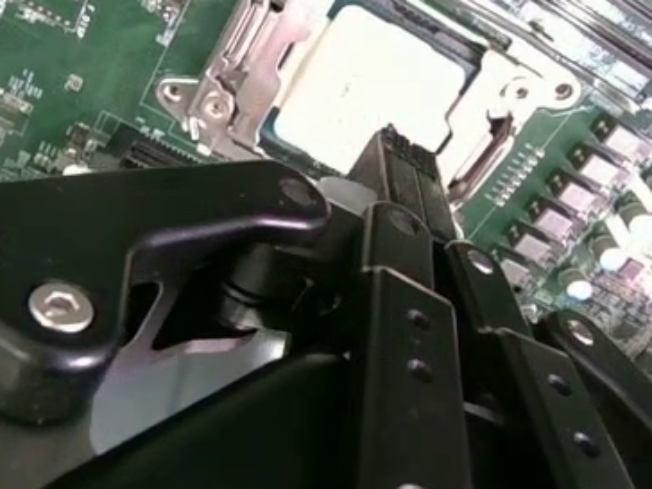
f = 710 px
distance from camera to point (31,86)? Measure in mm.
Somewhere near 199 millimeters.
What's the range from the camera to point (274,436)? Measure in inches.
3.0 inches, roughly.
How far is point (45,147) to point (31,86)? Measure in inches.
It comes to 0.8 inches.
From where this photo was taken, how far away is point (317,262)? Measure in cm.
Roughly 11.3 centimeters from the viewpoint.
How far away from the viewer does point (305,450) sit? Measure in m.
I'd estimate 0.075 meters.
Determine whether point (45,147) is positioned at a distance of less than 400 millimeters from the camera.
Yep
